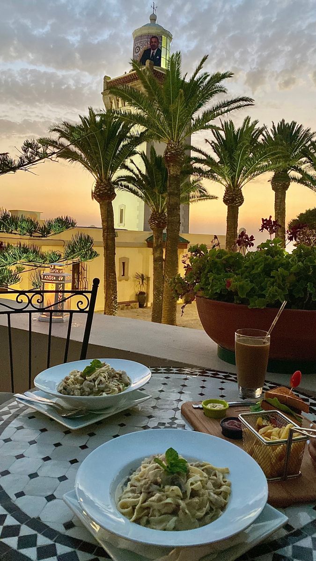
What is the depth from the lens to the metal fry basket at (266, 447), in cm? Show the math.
Edge pixels: (271, 410), (271, 481)
Real size parallel to the image plane ≈ 13.7 cm
Size in the image = 481 − 410 = 71 px
Focal length ≈ 400 px
Distance = focal length × real size / size in the image = 400 × 13.7 / 71 = 77.2 cm
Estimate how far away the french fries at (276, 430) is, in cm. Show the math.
Edge pixels: (257, 418), (293, 426)
Real size parallel to the image plane ≈ 7.5 cm
Size in the image = √((293 − 257)² + (426 − 418)²) = 37 px
Distance = focal length × real size / size in the image = 400 × 7.5 / 37 = 81.1 cm
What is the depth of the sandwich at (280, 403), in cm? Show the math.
Edge pixels: (261, 399), (308, 412)
Real size parallel to the image plane ≈ 12.5 cm
Size in the image = √((308 − 261)² + (412 − 399)²) = 49 px
Distance = focal length × real size / size in the image = 400 × 12.5 / 49 = 102.0 cm
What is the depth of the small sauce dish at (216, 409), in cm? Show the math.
Edge pixels: (202, 407), (228, 407)
Real size parallel to the image plane ≈ 6.9 cm
Size in the image = 228 − 202 = 26 px
Distance = focal length × real size / size in the image = 400 × 6.9 / 26 = 106.2 cm
